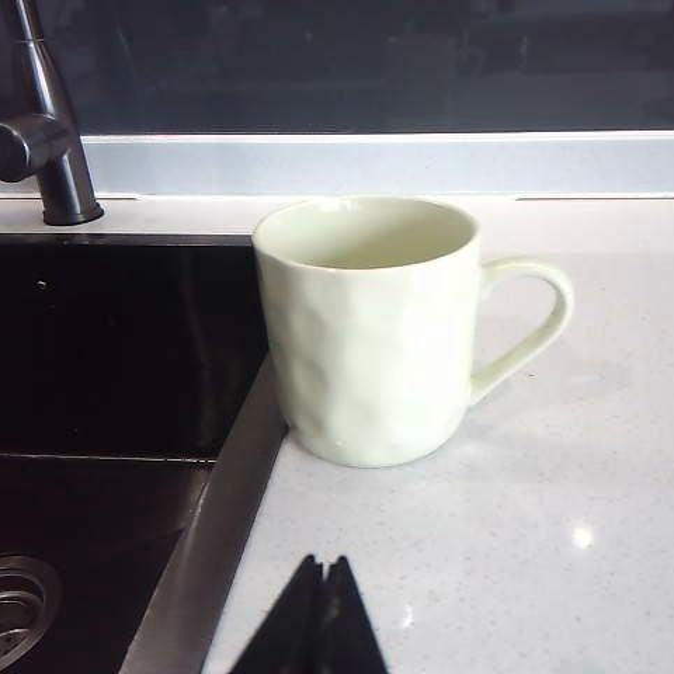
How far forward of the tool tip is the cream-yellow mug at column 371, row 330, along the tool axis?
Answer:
13.6 centimeters along the approach axis.
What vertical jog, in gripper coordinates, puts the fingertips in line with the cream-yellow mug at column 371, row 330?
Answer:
It's 3.8 centimeters down in the gripper's frame.
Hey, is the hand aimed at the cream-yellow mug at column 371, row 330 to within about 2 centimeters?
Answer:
no
